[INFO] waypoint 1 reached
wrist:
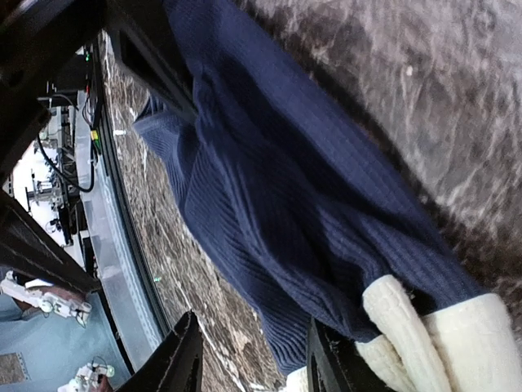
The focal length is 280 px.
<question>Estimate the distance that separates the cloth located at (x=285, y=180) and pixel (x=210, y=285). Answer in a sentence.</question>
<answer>The segment joining the cloth located at (x=285, y=180) and pixel (x=210, y=285) has a length of 10.5 cm.</answer>
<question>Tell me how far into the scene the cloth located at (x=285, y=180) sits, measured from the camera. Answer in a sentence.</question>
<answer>From the viewpoint of this photo, the cloth located at (x=285, y=180) is 7.8 cm away.</answer>
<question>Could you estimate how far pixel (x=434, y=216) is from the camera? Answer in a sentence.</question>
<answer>The range from the camera to pixel (x=434, y=216) is 6.1 cm.</answer>
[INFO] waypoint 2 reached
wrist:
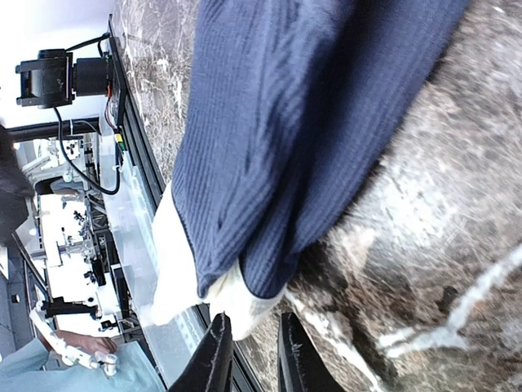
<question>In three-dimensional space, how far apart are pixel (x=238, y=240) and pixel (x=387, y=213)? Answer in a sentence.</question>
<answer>A straight line from pixel (x=238, y=240) to pixel (x=387, y=213) would be 4.4 cm long.</answer>
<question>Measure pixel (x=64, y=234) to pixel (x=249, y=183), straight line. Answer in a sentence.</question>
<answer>The 3D distance between pixel (x=64, y=234) and pixel (x=249, y=183) comes to 364.4 cm.</answer>
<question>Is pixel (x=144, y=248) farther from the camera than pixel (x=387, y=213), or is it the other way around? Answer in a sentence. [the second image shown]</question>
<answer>From the camera's viewpoint, the farther of pixel (x=144, y=248) and pixel (x=387, y=213) is pixel (x=144, y=248).</answer>
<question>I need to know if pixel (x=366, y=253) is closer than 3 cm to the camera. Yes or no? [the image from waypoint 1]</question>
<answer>No</answer>
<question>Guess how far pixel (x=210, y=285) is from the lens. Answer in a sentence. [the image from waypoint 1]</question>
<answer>The distance between the lens and pixel (x=210, y=285) is 15.8 cm.</answer>
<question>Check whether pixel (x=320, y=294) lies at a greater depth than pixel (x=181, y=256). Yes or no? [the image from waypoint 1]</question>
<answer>No</answer>
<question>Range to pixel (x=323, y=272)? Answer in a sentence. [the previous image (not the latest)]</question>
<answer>Measured from the camera, pixel (x=323, y=272) is 7.0 cm away.</answer>
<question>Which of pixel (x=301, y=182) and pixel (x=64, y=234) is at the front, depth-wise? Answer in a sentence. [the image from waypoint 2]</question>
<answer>Between pixel (x=301, y=182) and pixel (x=64, y=234), the one more in the foreground is pixel (x=301, y=182).</answer>
